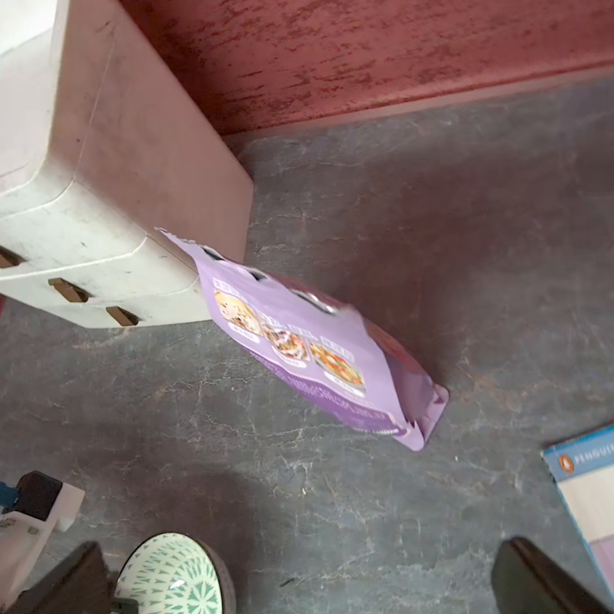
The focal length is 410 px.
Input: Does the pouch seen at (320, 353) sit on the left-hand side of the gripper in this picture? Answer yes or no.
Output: No
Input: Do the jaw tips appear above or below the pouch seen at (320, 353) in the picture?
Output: Below
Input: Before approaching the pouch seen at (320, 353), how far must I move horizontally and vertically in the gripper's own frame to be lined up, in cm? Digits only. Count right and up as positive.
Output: 1, -4
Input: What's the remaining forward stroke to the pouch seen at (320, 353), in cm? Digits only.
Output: 16
